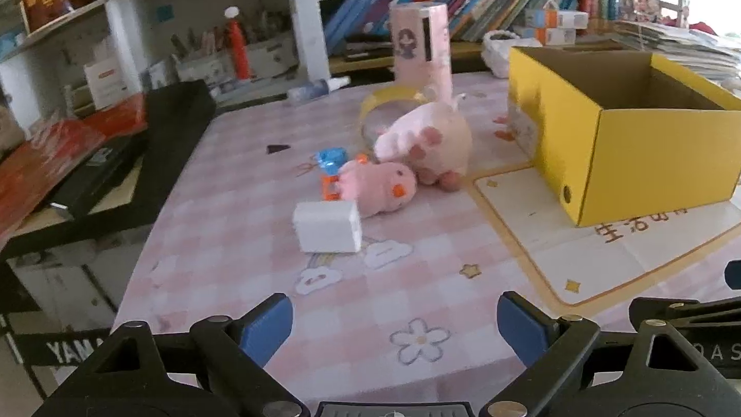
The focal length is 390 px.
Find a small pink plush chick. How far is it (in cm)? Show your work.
Pixel: (378, 188)
Opposite edges: (337, 186), (414, 192)
Span in the image = sqrt((414 - 337)^2 + (192 - 186)^2) = 77 px
Physical span: about 7.2 cm
Depth = focal length * physical span / span in the image = 390 * 7.2 / 77 = 36.5 cm
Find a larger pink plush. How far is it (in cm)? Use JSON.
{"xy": [430, 139], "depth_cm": 35.6}
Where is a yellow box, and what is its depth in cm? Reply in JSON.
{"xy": [639, 137], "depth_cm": 27.8}
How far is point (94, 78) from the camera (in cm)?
64.3
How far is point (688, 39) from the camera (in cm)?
56.4
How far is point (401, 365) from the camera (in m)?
0.24
